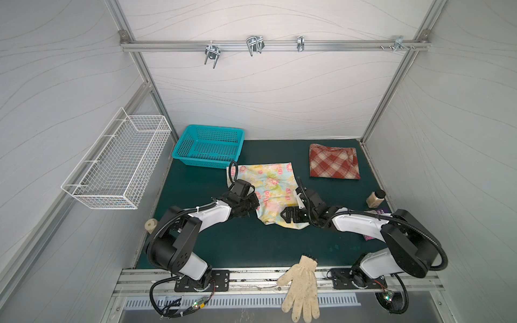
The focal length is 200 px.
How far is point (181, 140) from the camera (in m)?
1.108
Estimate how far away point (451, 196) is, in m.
0.703
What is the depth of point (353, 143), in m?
1.255
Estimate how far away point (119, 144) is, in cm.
73.2
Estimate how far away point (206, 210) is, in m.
0.549
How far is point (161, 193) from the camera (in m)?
1.013
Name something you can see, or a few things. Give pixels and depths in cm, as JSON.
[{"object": "red plaid skirt", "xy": [332, 162], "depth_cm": 109.9}, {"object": "metal U-bolt hook", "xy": [212, 51], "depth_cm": 80.4}, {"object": "metal bracket with screws", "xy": [398, 44], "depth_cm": 78.5}, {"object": "small metal clip", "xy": [300, 44], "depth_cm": 80.1}, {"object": "white ventilation grille strip", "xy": [129, 302], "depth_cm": 71.0}, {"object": "beige knitted glove", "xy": [300, 298], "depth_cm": 71.4}]
